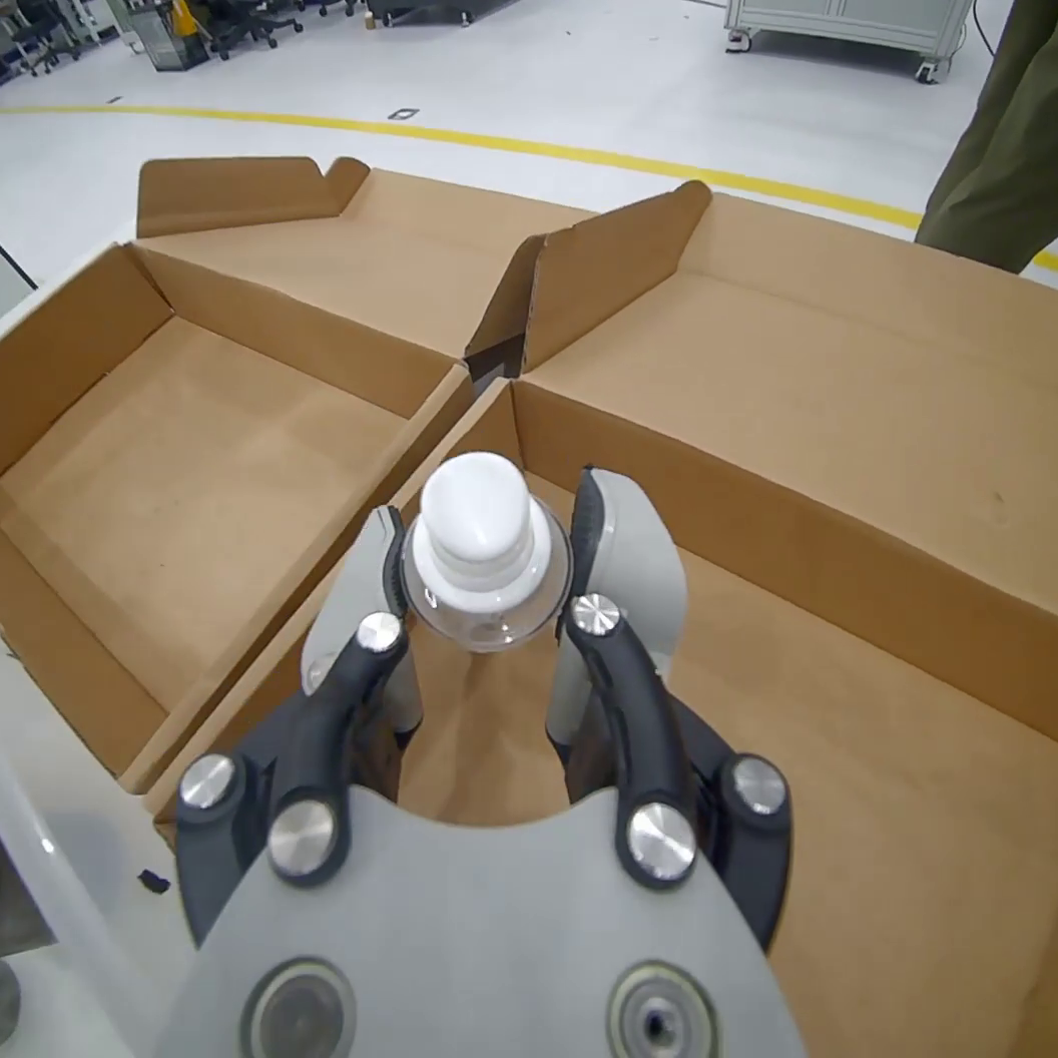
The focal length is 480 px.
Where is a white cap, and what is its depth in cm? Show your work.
Location: (483, 541)
Opposite edges: (437, 470), (518, 605)
Size in pixels = sqrt((518 - 437)^2 + (605 - 470)^2) = 157 px
Actual size: about 3.0 cm
Depth = focal length * actual size / size in pixels = 480 * 3.0 / 157 = 9.2 cm
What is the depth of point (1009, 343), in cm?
25.5
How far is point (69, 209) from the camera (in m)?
2.054
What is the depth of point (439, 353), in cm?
23.2
